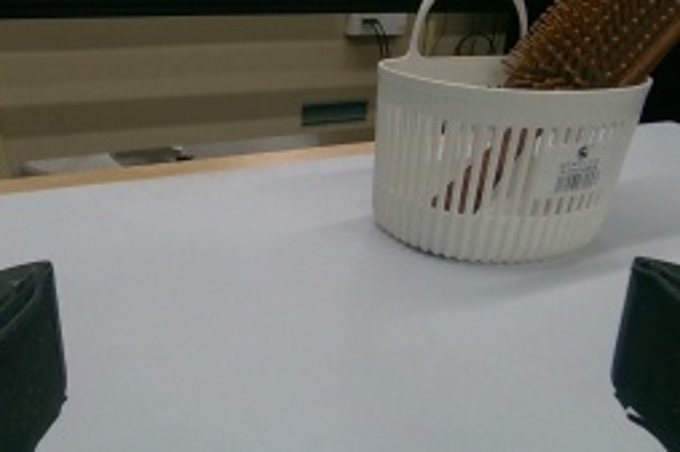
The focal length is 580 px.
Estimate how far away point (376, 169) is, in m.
0.367
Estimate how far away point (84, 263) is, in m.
0.331
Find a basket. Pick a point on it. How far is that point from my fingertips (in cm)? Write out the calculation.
Where the fingertips would meet: pixel (326, 284), depth ≈ 11.4 cm
Basket: pixel (499, 159), depth ≈ 30.6 cm
Forward = object depth − fingertip depth = 30.6 − 11.4 = 19.2 cm
Right of the fingertips ≈ 10.8 cm
Down from the fingertips ≈ -5.3 cm
Distance = √(forward² + right² + down²) = √(19.2² + 10.8² + (-5.3)²) = 22.7 cm
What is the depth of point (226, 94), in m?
1.530
